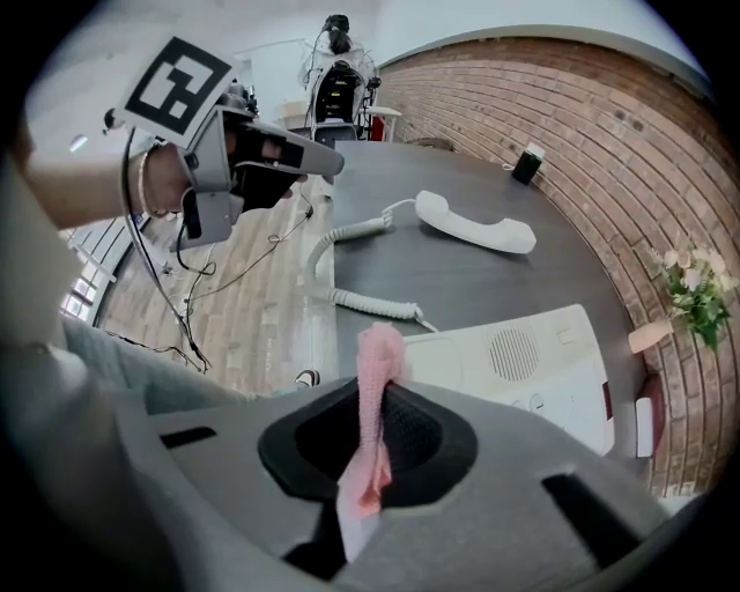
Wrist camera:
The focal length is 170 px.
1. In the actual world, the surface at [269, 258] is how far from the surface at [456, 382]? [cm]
That's roughly 133.1cm.
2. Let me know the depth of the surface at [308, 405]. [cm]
The camera is 6.6cm from the surface at [308, 405].
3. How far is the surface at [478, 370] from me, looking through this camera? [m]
Depth: 0.117m.
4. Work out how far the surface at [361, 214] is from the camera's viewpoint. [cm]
Around 25.9cm.
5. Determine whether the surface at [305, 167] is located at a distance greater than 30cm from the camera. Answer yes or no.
no
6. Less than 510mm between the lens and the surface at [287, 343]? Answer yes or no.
no
